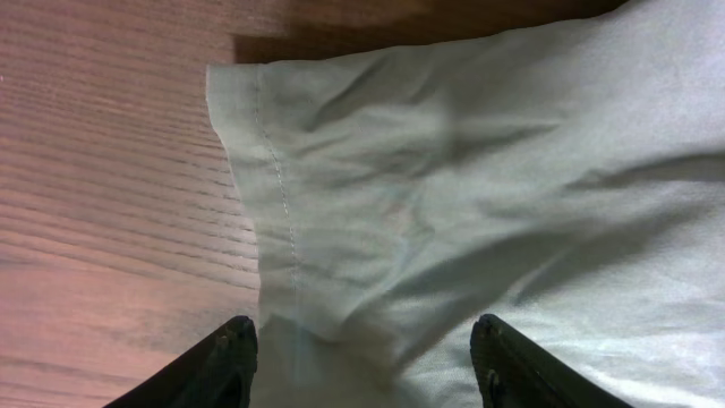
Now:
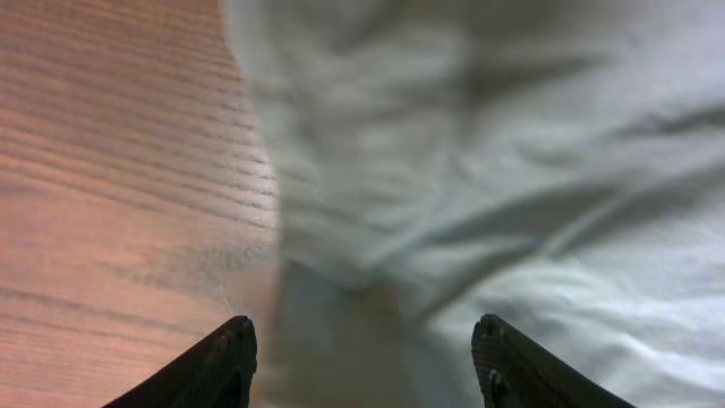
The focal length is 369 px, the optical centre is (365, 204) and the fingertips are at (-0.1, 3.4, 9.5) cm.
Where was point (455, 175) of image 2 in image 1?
[423, 229]
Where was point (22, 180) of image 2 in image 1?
[25, 253]
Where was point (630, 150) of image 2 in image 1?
[579, 202]
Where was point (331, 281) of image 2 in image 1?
[310, 333]
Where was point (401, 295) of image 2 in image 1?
[376, 344]
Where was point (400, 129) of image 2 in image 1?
[372, 189]
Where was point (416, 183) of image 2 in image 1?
[387, 238]
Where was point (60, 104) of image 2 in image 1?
[66, 185]
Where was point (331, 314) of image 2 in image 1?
[311, 364]
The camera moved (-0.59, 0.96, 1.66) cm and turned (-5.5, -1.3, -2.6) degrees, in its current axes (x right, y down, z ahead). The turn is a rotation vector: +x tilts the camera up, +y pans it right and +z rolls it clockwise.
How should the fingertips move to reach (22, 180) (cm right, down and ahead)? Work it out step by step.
Match in image 1: (25, 253)
Lens distortion: small
Without the rotation = (25, 253) rotated by (5.5, 1.3, 2.6) degrees = (41, 202)
Disparity in y = 202 − 180 = 22 px
Pixels from centre = 202 − 204 = -2 px
Depth = (focal length × move down − pixels from centre × move ahead) ÷ disparity = (369 × 0.96 − (-2) × 1.66) ÷ 22 = (354.24 − (-3.32)) ÷ 22 = 357.56 ÷ 22 = 16.3 cm
Right of the camera ≈ -15.4 cm
Down from the camera ≈ -1.1 cm
From the fingertips = (right, down, depth) − fingertips = (-15.4, -1.1, 16.3) − (-0.1, 3.4, 9.5) = (-15.3, -4.5, 6.8) cm
Is that point where the fingertips would close? no
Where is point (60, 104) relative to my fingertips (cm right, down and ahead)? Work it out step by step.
Match in image 1: (66, 185)
Lens distortion: small
Without the rotation = (66, 185) rotated by (5.5, 1.3, 2.6) degrees = (78, 137)
Disparity in y = 137 − 104 = 33 px
Pixels from centre = 137 − 204 = -67 px
Depth = (focal length × move down − pixels from centre × move ahead) ÷ disparity = (369 × 0.96 − (-67) × 1.66) ÷ 33 = (354.24 − (-111.22)) ÷ 33 = 465.46 ÷ 33 = 14.1 cm
Right of the camera ≈ -11.8 cm
Down from the camera ≈ -3.9 cm
From the fingertips = (right, down, depth) − fingertips = (-11.8, -3.9, 14.1) − (-0.1, 3.4, 9.5) = (-11.7, -7.3, 4.6) cm
Is that point where the fingertips would close? no
